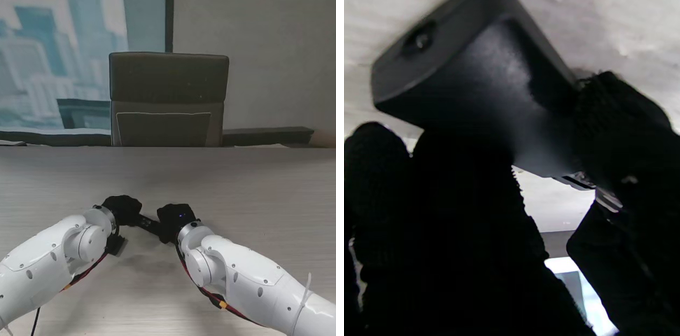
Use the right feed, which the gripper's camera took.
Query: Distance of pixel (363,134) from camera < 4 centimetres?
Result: no
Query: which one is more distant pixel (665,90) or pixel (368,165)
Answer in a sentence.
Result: Pixel (665,90) sits farther back.
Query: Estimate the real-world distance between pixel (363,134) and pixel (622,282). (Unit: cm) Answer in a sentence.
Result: It's about 14.4 centimetres.
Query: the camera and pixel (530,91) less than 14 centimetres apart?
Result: yes
